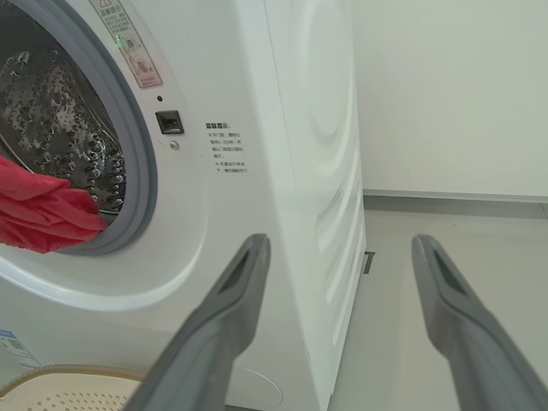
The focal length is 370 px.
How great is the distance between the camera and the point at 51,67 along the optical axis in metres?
0.486

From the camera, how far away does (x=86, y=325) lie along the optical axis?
539 millimetres

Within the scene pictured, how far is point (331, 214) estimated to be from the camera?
20.92 inches

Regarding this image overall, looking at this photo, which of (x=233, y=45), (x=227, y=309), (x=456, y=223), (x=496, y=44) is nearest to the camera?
(x=227, y=309)

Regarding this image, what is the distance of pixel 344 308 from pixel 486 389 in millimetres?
596

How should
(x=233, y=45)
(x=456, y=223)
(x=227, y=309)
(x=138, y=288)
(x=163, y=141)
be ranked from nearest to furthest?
(x=227, y=309)
(x=233, y=45)
(x=163, y=141)
(x=138, y=288)
(x=456, y=223)

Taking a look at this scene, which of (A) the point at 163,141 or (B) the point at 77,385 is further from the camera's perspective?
(B) the point at 77,385

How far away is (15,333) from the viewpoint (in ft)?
2.077

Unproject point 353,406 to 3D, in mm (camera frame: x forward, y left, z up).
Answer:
(534, -122, -317)

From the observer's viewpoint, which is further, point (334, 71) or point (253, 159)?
point (334, 71)

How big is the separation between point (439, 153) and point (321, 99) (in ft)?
1.735

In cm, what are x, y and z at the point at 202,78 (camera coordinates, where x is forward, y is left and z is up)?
(30.2, 5.5, 9.7)

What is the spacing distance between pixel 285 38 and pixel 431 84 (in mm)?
582

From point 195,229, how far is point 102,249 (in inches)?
5.87

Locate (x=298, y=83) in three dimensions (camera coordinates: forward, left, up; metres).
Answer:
(0.383, -0.025, 0.123)

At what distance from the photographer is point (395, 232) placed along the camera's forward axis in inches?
36.63

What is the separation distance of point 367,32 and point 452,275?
83.7 centimetres

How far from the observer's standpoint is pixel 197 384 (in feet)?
0.219

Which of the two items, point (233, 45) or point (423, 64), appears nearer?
point (233, 45)

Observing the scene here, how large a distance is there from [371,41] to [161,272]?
0.668 m

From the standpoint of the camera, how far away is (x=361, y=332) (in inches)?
26.07

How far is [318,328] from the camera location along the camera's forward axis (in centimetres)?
46.9

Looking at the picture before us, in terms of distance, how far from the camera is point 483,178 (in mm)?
846
